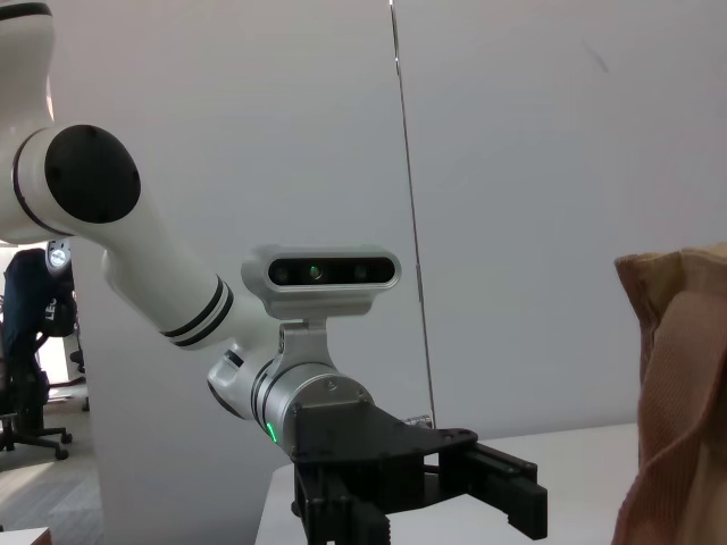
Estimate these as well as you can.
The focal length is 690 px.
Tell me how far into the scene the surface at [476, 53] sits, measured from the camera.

81.2 centimetres

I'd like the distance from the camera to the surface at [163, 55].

79.2 centimetres

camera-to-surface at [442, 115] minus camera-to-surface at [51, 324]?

-282.3 centimetres

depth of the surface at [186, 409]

81.7 centimetres

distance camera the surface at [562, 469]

72.9 centimetres

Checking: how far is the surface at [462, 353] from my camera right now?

83.6 centimetres

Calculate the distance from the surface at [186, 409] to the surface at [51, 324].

317.6 centimetres

